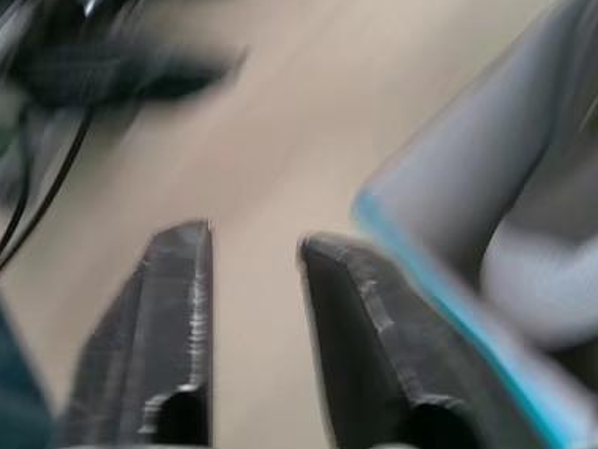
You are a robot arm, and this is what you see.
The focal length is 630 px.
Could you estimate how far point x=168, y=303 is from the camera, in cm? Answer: 7.2 centimetres.
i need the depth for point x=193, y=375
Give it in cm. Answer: 6.4 centimetres.
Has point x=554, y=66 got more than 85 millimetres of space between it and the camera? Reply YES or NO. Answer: YES.
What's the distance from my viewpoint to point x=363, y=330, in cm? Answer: 7.6 centimetres.
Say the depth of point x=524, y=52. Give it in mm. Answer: 197 millimetres.
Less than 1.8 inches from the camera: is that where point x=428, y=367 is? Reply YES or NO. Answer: NO.
